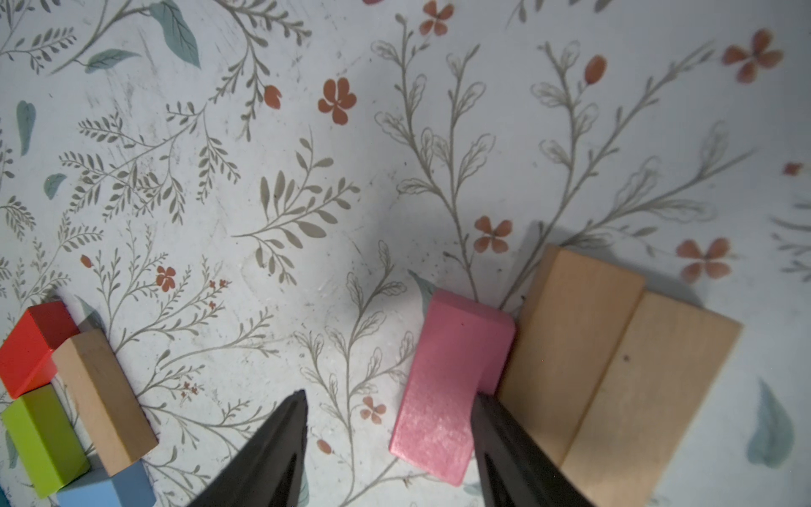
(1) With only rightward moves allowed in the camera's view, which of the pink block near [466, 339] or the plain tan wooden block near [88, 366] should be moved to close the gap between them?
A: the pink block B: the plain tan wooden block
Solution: B
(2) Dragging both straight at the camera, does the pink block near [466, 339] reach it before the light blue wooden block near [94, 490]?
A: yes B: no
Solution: A
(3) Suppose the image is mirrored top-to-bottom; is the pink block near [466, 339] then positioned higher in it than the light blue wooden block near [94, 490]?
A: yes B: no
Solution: B
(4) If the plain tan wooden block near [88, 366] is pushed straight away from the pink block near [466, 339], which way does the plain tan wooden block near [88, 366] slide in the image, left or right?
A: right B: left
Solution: B
